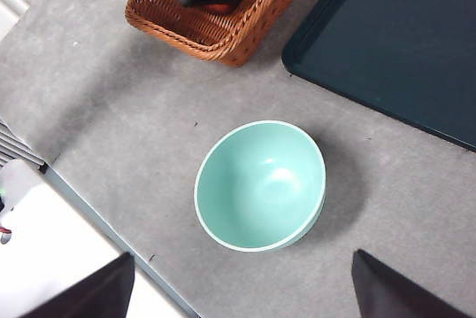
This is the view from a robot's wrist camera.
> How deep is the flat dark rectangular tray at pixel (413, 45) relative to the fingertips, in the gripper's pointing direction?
Around 12.0 inches forward.
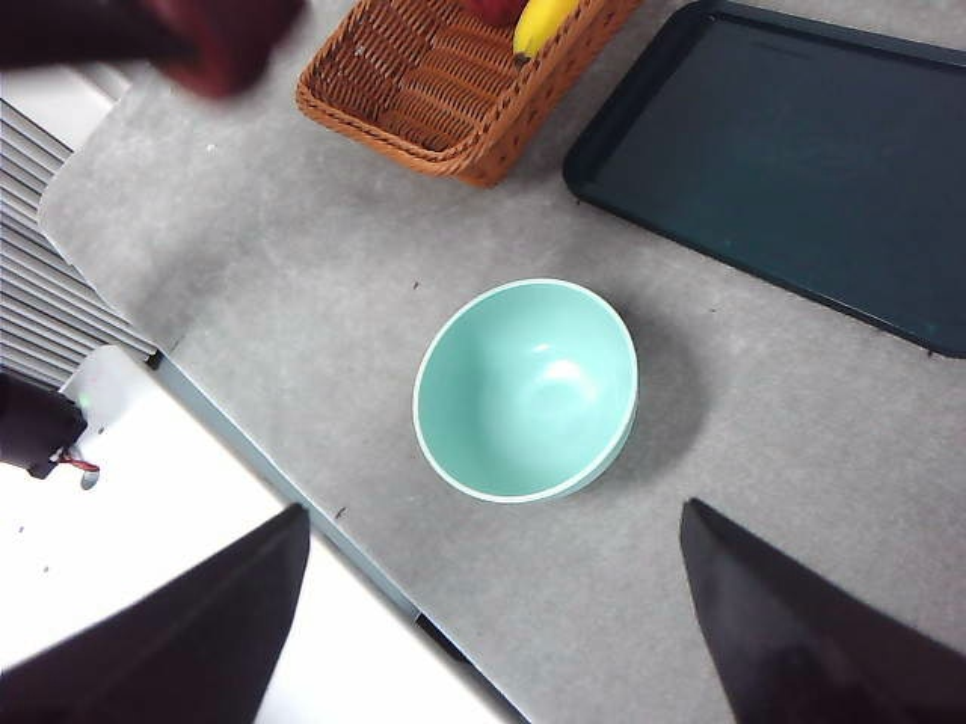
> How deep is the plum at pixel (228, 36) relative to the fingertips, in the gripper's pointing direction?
Around 4.8 inches forward.
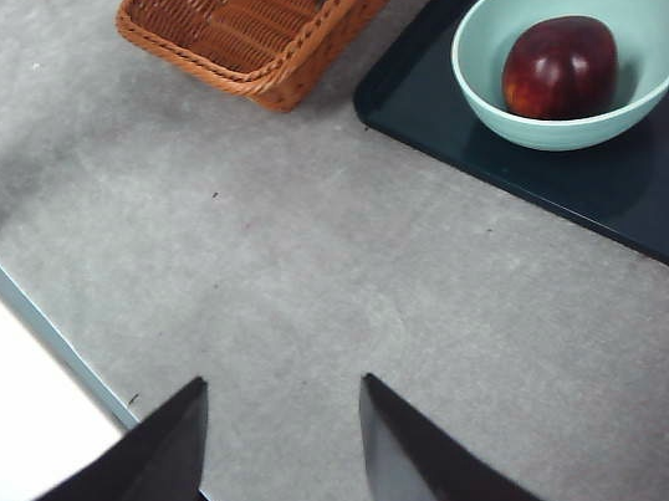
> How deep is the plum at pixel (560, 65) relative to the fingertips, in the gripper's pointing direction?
Around 8.4 inches forward.
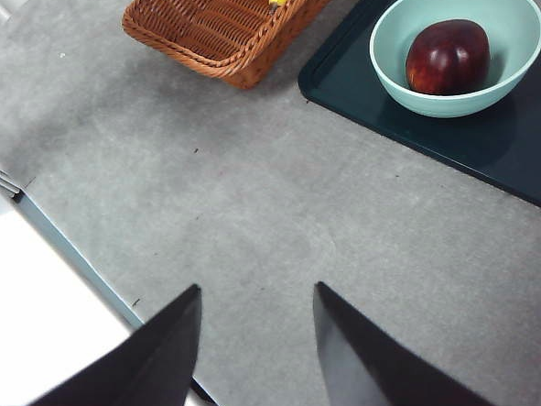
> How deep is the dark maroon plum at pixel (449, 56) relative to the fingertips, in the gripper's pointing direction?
Around 8.5 inches forward.
